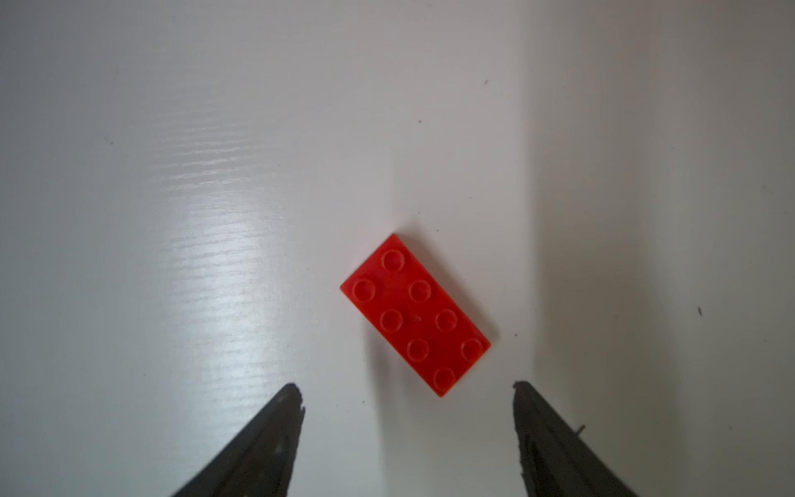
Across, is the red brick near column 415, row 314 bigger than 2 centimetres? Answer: yes
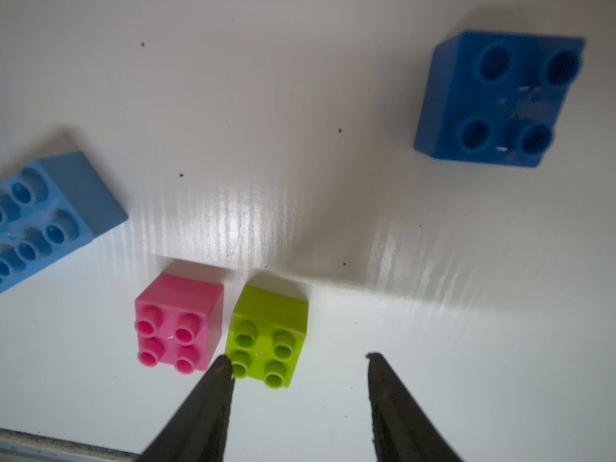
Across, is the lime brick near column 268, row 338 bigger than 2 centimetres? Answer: yes
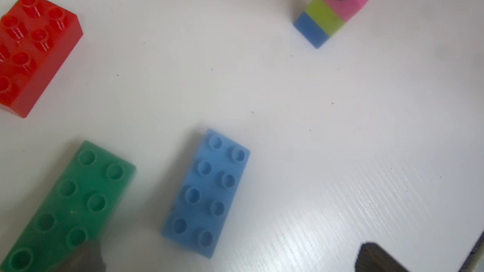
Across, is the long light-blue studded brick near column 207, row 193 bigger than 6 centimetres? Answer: no
